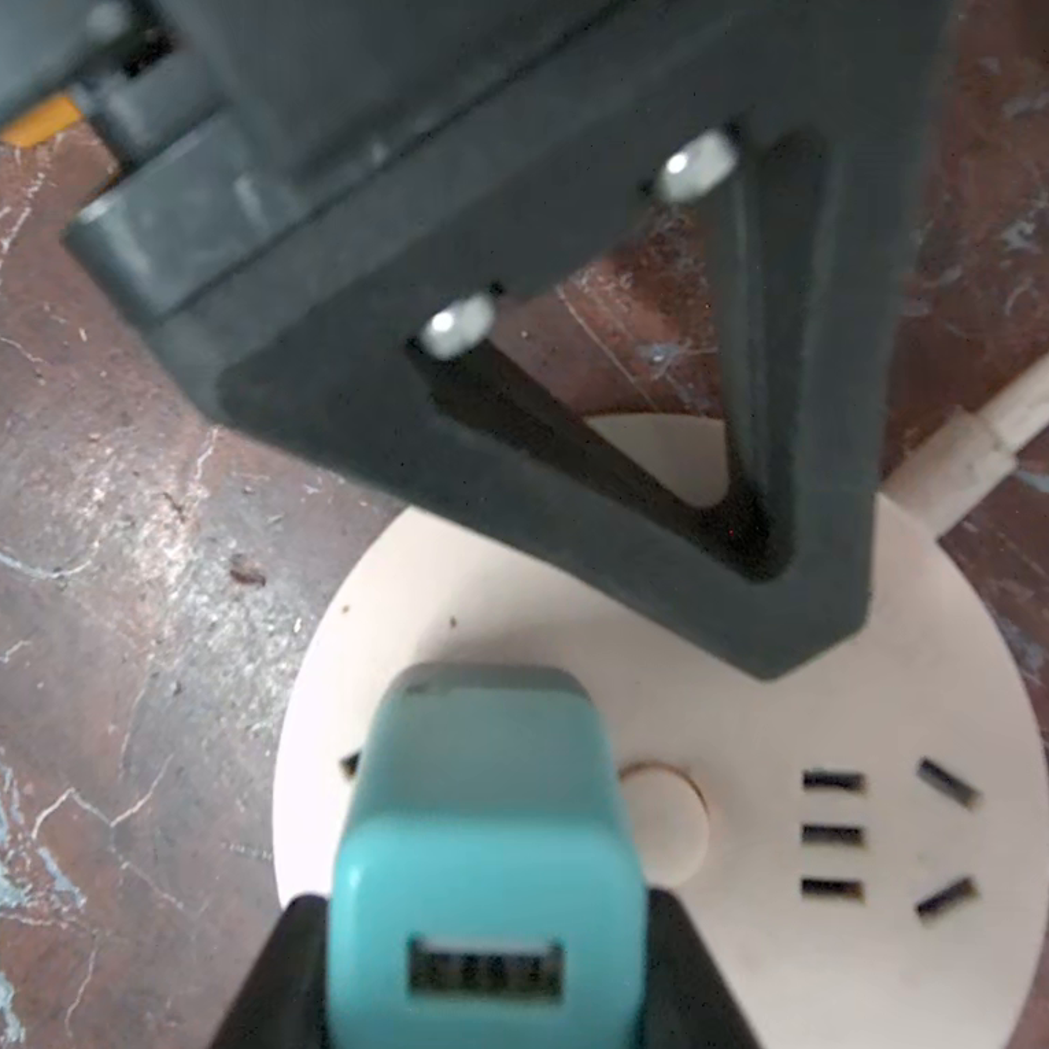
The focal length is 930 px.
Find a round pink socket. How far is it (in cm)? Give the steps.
Position in the image: (868, 967)
Opposite edges: (346, 577), (1044, 936)
Apparent size = sqrt((1044 - 346)^2 + (936 - 577)^2) = 785 px
Physical size: about 9.9 cm
Distance from the camera = focal length * physical size / apparent size = 930 * 9.9 / 785 = 11.7 cm
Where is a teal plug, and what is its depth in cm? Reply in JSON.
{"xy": [477, 823], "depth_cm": 7.5}
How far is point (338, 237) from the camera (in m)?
0.064
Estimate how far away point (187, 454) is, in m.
0.166
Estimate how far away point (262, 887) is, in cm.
16.6
